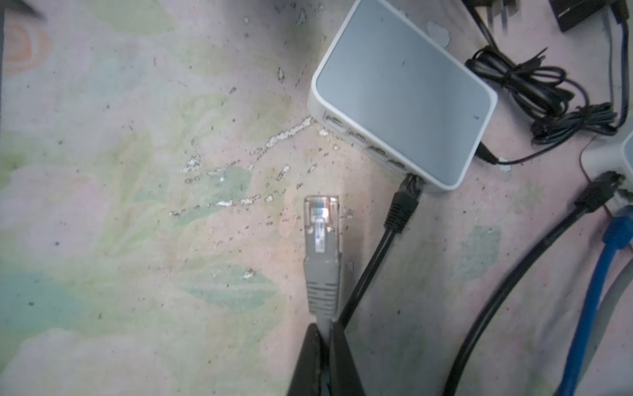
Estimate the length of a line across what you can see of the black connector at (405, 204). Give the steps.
True span ≈ 1.5 cm
Edge pixels: (392, 199), (415, 208)
Span in the image = √((415 − 392)² + (208 − 199)²) = 25 px
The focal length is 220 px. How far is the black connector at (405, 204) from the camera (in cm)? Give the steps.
Distance = focal length × true span / span in the image = 220 × 1.5 / 25 = 13.2 cm
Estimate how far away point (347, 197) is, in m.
0.144
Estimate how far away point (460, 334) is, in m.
0.158
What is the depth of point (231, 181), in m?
0.131
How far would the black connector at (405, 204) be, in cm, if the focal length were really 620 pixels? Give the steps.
Distance = focal length × true span / span in the image = 620 × 1.5 / 25 = 37.2 cm
